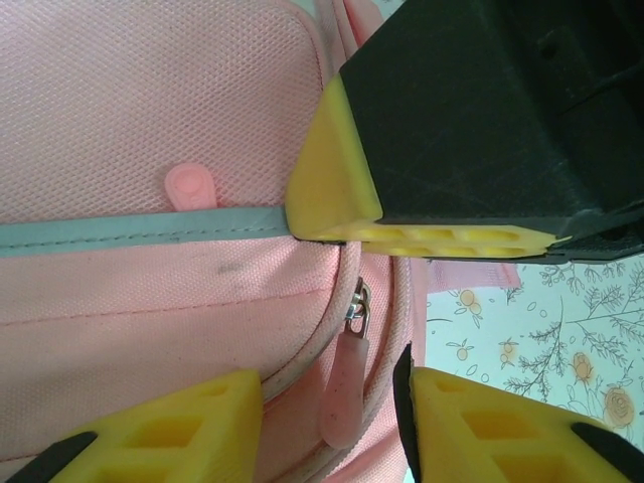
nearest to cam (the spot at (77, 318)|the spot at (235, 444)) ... the spot at (235, 444)
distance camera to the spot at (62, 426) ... 0.097 meters
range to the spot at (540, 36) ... 0.068 meters
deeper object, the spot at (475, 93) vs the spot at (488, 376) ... the spot at (488, 376)
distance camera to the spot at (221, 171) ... 0.110 meters
